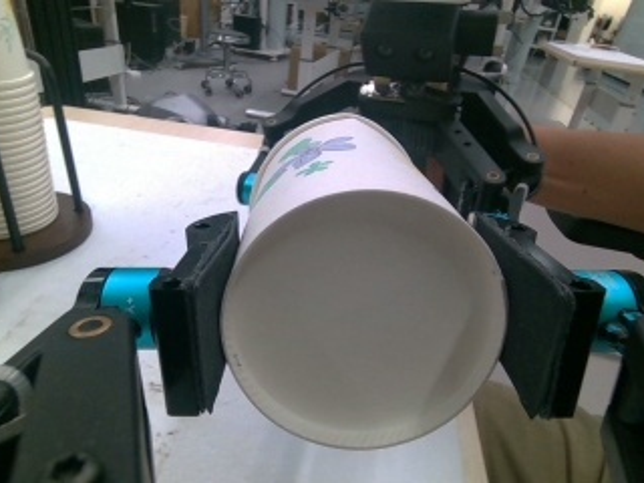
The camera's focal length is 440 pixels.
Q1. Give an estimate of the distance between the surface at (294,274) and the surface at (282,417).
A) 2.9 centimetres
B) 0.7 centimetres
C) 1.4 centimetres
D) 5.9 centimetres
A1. A) 2.9 centimetres

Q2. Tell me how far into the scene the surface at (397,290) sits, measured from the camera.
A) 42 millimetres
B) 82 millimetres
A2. B) 82 millimetres

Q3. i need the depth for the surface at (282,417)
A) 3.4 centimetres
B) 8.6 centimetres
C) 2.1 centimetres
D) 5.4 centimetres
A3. B) 8.6 centimetres

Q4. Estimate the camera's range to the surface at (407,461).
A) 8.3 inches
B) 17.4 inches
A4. A) 8.3 inches

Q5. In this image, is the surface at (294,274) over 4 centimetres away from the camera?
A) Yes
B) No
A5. A) Yes

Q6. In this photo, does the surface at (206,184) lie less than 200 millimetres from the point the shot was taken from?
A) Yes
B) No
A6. B) No

